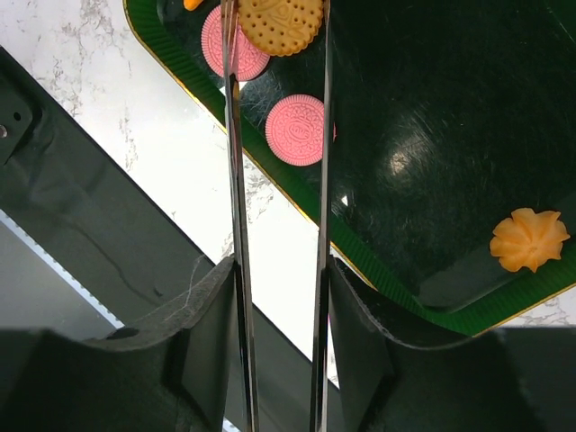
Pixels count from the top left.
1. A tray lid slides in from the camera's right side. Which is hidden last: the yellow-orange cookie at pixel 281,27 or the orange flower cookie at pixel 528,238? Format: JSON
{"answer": "the yellow-orange cookie"}
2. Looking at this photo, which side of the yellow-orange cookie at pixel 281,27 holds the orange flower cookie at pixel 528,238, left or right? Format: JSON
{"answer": "right"}
